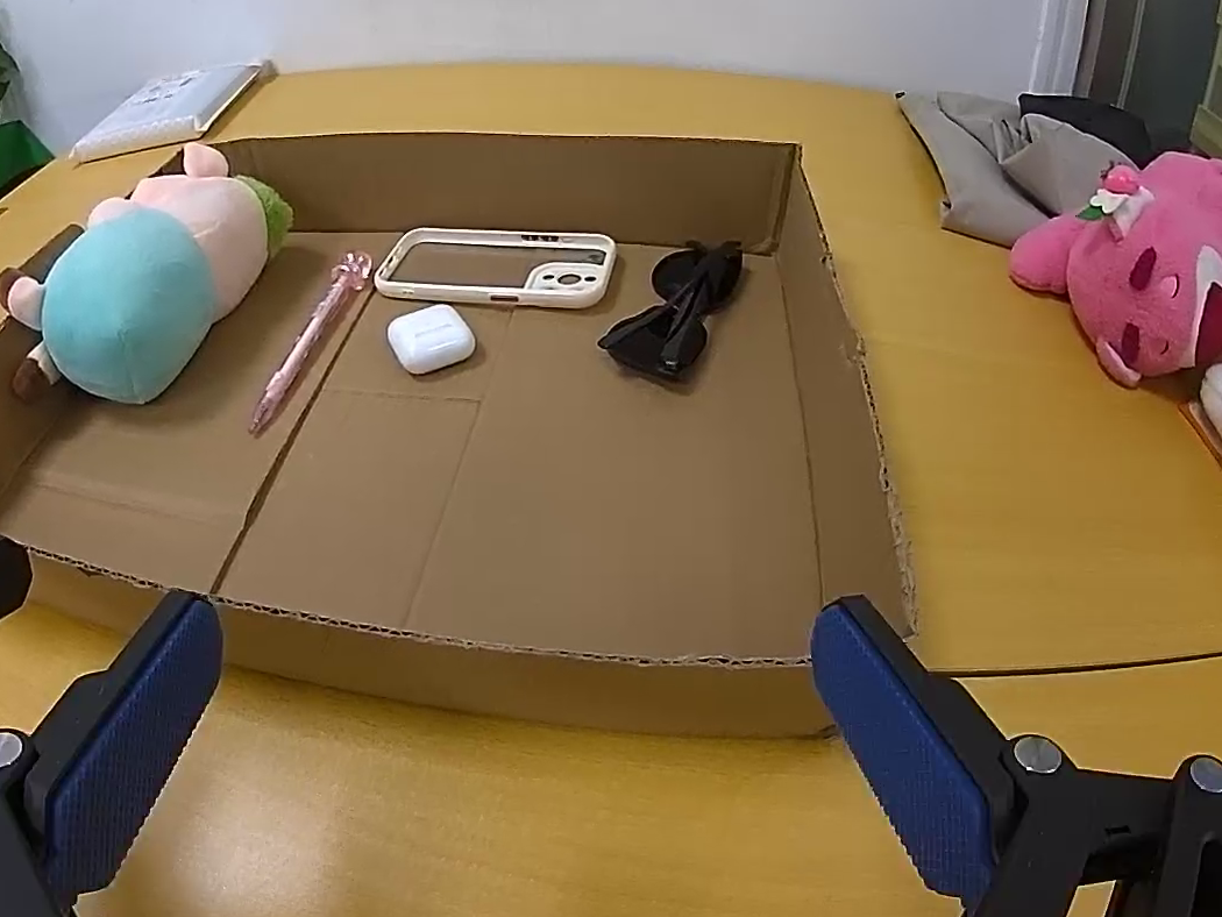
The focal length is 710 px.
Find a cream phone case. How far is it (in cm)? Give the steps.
Location: (498, 265)
Edge pixels: (380, 264), (613, 272)
Size in the image = sqrt((613 - 380)^2 + (272 - 264)^2) = 233 px
Physical size ≈ 15.4 cm
Distance from the camera = focal length * physical size / size in the image = 710 * 15.4 / 233 = 46.9 cm
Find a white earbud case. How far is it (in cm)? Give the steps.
Location: (431, 339)
Edge pixels: (393, 354), (468, 325)
Size in the image = sqrt((468 - 393)^2 + (354 - 325)^2) = 80 px
Physical size ≈ 4.4 cm
Distance from the camera = focal length * physical size / size in the image = 710 * 4.4 / 80 = 39.1 cm
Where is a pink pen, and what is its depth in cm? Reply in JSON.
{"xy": [306, 345], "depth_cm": 39.6}
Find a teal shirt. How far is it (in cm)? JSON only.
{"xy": [137, 298], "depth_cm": 32.9}
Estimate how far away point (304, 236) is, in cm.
51.2
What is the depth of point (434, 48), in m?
0.864
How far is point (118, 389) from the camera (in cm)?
34.3
